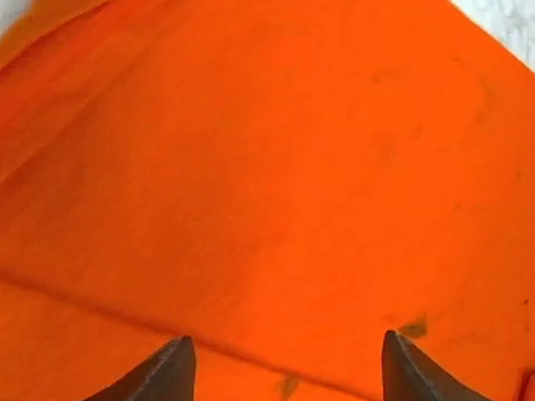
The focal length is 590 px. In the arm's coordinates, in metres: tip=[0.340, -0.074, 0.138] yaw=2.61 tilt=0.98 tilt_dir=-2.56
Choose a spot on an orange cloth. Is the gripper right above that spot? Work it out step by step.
Orange cloth: pixel (239, 140)
Spot straight below the gripper: (132, 313)
Gap right in the image ~ 0.051 m
Gap up in the image ~ 0.077 m
Image right, in the arm's axes = (cos(yaw), sin(yaw)) = (cos(2.61), sin(2.61)) = (-0.862, 0.507)
Image up, in the arm's axes = (-sin(yaw), cos(yaw)) = (-0.507, -0.862)
Move = gap right * image right + gap up * image up = 0.051 * (-0.862, 0.507) + 0.077 * (-0.507, -0.862) = (-0.083, -0.041) m
Goal = tip + move = (0.340, -0.074) + (-0.083, -0.041) = (0.257, -0.115) m
Length of the move = sqrt((-0.083)**2 + (-0.041)**2) = 0.093 m
Lined up (within 0.02 m)? 0.093 >= 0.02, so no
